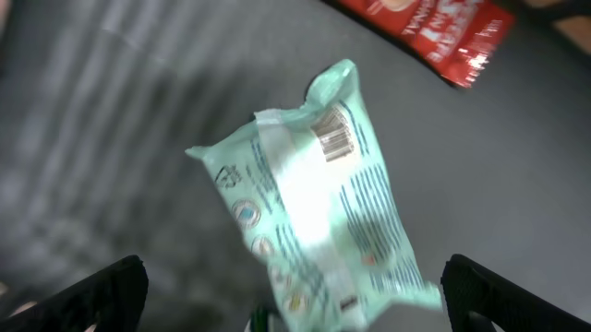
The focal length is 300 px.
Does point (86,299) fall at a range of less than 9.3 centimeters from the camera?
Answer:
Yes
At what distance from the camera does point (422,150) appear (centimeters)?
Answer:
Approximately 15.6 centimeters
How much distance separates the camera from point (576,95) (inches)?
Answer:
Approximately 6.0 inches
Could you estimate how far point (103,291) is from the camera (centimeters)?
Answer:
Approximately 7.6 centimeters
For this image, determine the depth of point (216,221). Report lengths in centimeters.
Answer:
Approximately 15.6 centimeters
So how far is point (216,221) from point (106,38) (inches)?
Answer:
Approximately 3.8 inches
